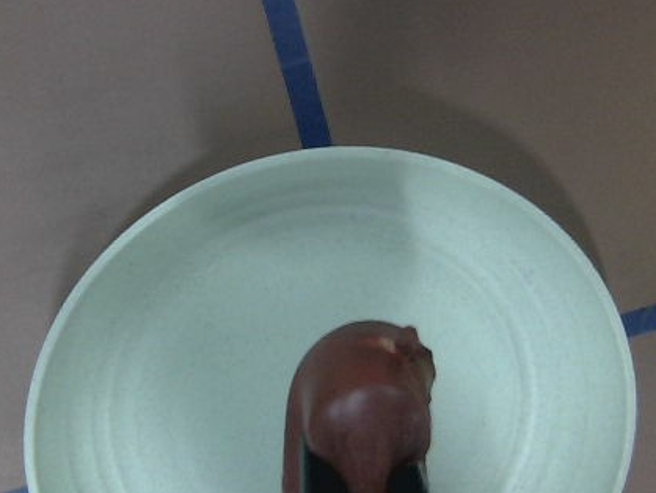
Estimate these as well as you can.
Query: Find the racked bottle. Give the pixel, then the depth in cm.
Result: I can't answer that: there isn't a racked bottle in the photo.
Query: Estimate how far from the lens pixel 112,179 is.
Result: 23.1 cm
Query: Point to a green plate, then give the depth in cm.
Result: 185,357, 24.7 cm
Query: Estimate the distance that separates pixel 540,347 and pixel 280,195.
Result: 10.7 cm
